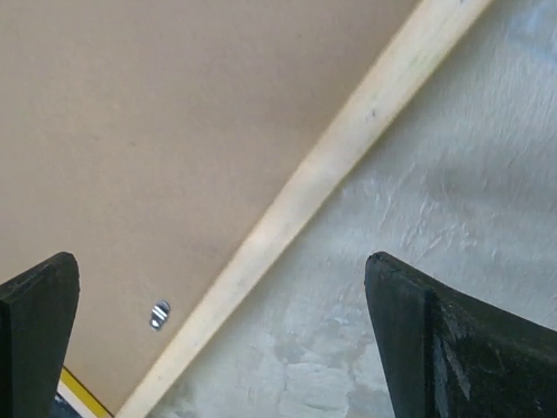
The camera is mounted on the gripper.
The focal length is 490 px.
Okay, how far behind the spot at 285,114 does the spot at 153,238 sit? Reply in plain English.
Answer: Roughly 0.056 m farther from the camera.
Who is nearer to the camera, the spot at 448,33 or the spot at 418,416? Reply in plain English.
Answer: The spot at 418,416 is the nearer one.
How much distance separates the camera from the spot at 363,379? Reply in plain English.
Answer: Looks like 0.221 m.
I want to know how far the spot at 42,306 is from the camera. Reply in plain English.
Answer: Close to 0.114 m.
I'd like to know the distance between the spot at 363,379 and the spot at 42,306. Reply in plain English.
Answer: They're about 0.152 m apart.
